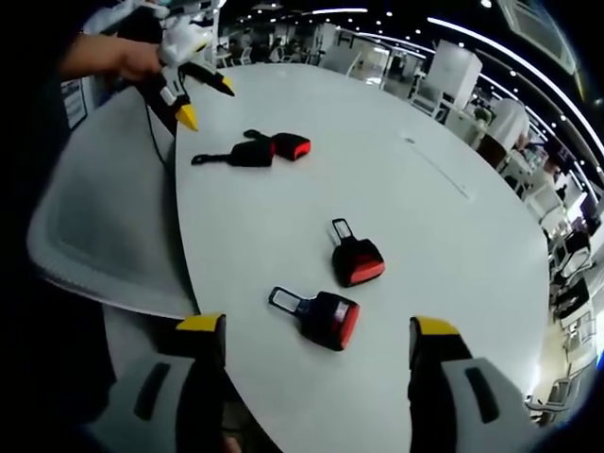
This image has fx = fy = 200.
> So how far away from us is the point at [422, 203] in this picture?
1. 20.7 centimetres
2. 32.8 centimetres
2
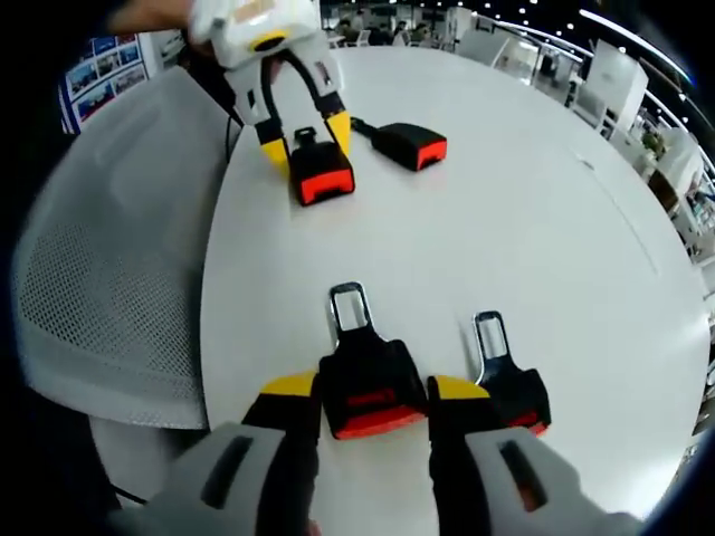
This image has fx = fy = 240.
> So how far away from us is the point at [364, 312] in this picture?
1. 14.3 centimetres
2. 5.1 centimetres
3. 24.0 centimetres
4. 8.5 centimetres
1
